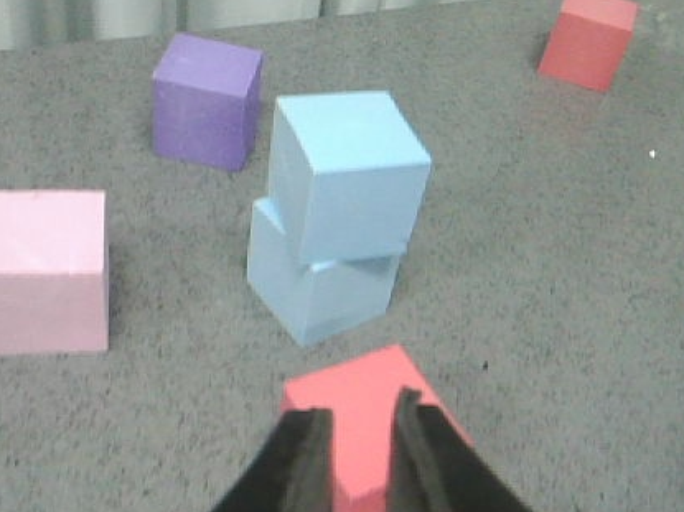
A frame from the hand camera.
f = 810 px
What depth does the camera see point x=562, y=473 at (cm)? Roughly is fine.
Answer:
41 centimetres
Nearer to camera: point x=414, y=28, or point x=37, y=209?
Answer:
Point x=37, y=209
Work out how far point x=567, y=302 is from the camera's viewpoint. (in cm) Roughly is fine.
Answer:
50 centimetres
